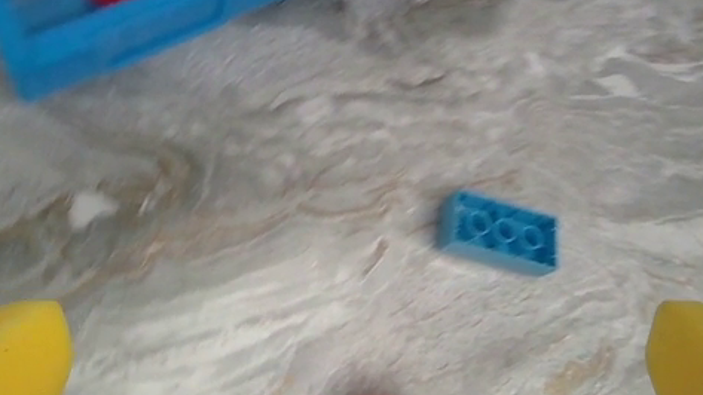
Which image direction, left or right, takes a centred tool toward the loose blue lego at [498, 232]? Right.
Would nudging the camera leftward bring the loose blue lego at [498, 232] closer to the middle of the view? No.
